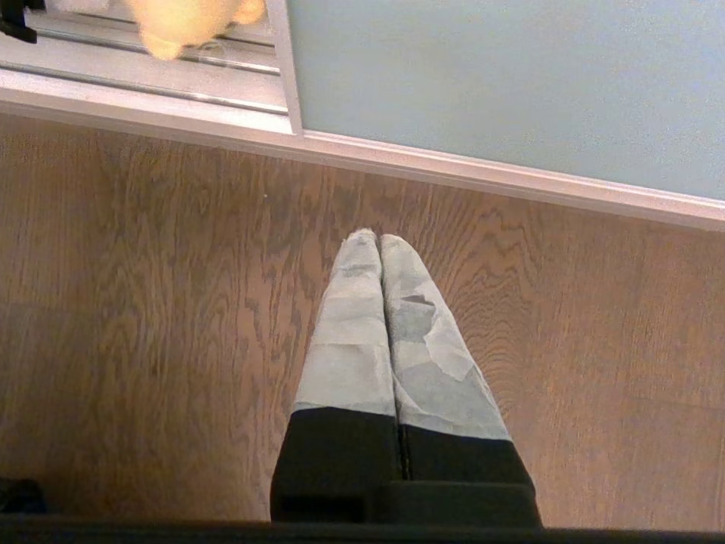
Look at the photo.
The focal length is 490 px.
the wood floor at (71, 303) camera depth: 53.6 centimetres.
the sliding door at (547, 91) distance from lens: 33.8 centimetres.
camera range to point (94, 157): 53.9 centimetres.
